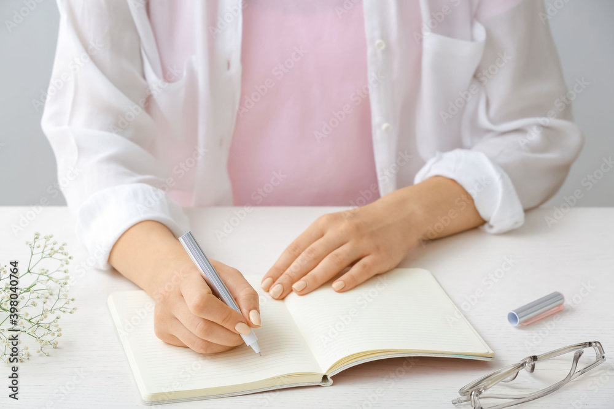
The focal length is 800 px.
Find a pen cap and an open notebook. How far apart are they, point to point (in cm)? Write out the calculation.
Pen cap: pixel (536, 309), depth ≈ 68.0 cm
Open notebook: pixel (302, 339), depth ≈ 63.5 cm
Gap in the image plane ≈ 20.0 cm
Depth gap = 68.0 - 63.5 = 4.5 cm
Straight-line distance = √(gap in the image plane² + depth gap²) = √(20.0² + 4.5²) = 20.5 cm
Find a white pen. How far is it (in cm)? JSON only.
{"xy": [215, 282], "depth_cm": 62.3}
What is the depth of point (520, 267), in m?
0.77
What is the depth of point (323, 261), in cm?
71.2
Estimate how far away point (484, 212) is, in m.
0.83
